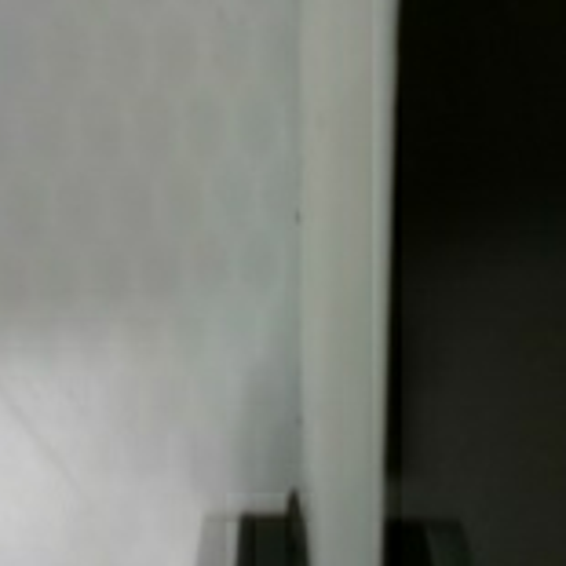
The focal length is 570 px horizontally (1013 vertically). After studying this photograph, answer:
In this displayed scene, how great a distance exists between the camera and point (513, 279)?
0.080 m

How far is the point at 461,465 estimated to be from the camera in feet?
0.249

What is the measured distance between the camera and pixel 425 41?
0.065 metres

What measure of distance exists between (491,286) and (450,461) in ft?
0.049

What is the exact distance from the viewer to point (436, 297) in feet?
0.248

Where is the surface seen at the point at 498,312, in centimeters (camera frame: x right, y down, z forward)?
(2.9, 0.2, 7.7)

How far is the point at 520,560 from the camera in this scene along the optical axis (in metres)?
0.080

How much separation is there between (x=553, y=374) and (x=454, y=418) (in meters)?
0.013

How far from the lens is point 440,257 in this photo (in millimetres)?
77

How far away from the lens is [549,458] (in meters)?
0.077

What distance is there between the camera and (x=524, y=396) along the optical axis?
0.074 meters

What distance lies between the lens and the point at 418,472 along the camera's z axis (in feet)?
0.249

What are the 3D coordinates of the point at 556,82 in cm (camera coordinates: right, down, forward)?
(3.5, -1.5, 7.3)

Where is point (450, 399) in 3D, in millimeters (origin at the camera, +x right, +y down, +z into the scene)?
(21, 8, 74)
